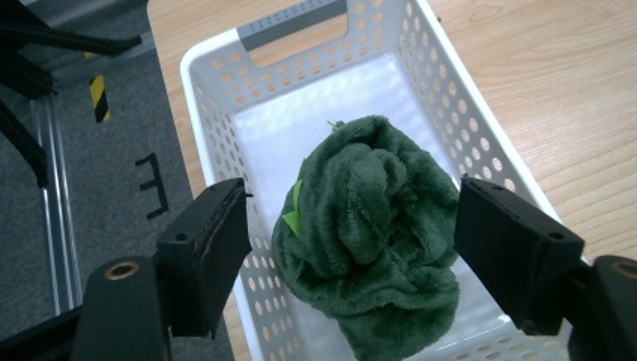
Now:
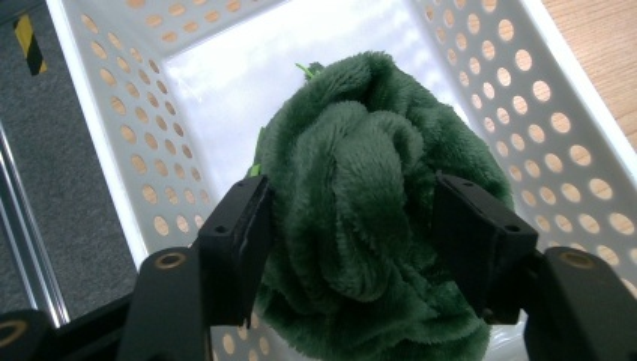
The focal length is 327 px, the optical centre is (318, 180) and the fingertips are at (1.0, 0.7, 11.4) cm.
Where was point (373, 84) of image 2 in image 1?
[376, 135]
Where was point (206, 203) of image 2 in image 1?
[256, 213]
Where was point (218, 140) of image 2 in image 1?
[267, 171]
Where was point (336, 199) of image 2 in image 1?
[348, 192]
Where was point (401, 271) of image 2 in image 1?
[390, 253]
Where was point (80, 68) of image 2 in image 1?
[197, 117]
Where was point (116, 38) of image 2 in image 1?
[211, 99]
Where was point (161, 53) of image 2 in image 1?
[234, 110]
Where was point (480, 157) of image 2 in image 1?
[444, 183]
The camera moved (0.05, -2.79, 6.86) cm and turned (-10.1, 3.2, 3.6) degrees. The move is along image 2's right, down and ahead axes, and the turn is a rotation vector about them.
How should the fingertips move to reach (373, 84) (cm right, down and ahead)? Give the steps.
Match in image 1: (376, 135)
Lens distortion: small
Corrected for the turn = (376, 135) rotated by (10.1, -3.2, -3.6) degrees = (354, 72)
Parallax in x = 354 − 373 = -19 px
Pixels from centre = 354 − 318 = 36 px
Depth = (focal length × move right − pixels from centre × move ahead) ÷ parallax = (327 × 0.05 − 36 × 6.86) ÷ (-19) = (16.35 − 246.96) ÷ (-19) = -230.61 ÷ (-19) = 12.1 cm
Right of the camera = (x − centre x) × depth ÷ focal length = (373 − 318) × 12.1 ÷ 327 = 2.0 cm
Down from the camera = (y − centre y) × depth ÷ focal length = (84 − 180) × 12.1 ÷ 327 = -3.6 cm
From the fingertips = (right, down, depth) − fingertips = (2.0, -3.6, 12.1) − (1.0, 0.7, 11.4) = (1.0, -4.3, 0.7) cm
Would the fingertips close on that exact spot? no
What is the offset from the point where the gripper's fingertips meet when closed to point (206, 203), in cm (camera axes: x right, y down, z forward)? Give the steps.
Match in image 1: (256, 213)
Lens distortion: small
Corrected for the turn = (256, 213) rotated by (10.1, -3.2, -3.6) degrees = (237, 160)
Parallax in y = 160 − 203 = -43 px
Pixels from centre = 160 − 180 = -20 px
Depth = (focal length × move down − pixels from centre × move ahead) ÷ parallax = (327 × (-2.79) − (-20) × 6.86) ÷ (-43) = (-912.33 − (-137.2)) ÷ (-43) = -775.13 ÷ (-43) = 18.0 cm
Right of the camera = (x − centre x) × depth ÷ focal length = (206 − 318) × 18.0 ÷ 327 = -6.2 cm
Down from the camera = (y − centre y) × depth ÷ focal length = (203 − 180) × 18.0 ÷ 327 = 1.3 cm
From the fingertips = (right, down, depth) − fingertips = (-6.2, 1.3, 18.0) − (1.0, 0.7, 11.4) = (-7.2, 0.6, 6.6) cm
Would the fingertips close on that exact spot? no
